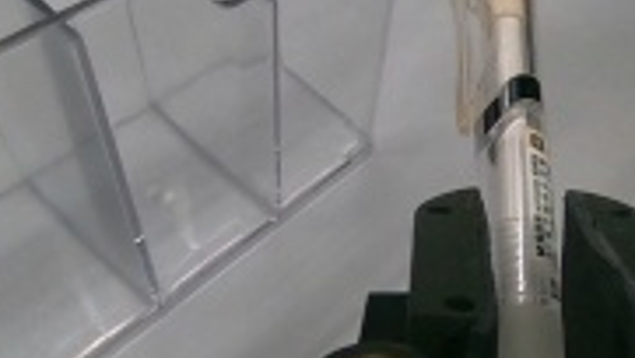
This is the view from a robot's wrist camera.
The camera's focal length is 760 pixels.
Question: From where this photo was taken, how far away is the surface at column 373, row 57, in millimetres? Return JSON.
Answer: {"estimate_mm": 210}

Question: Could you estimate how far the surface at column 535, row 254 is from the camera, in millimetres? Return JSON.
Answer: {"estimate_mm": 98}

Question: Work out how far the surface at column 240, row 254 is from the camera's viewpoint. Measure in millimetres. Return JSON.
Answer: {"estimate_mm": 221}

Question: Estimate the distance between the camera and the surface at column 563, row 96. Measure in millimetres. Return JSON.
Answer: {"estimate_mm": 263}

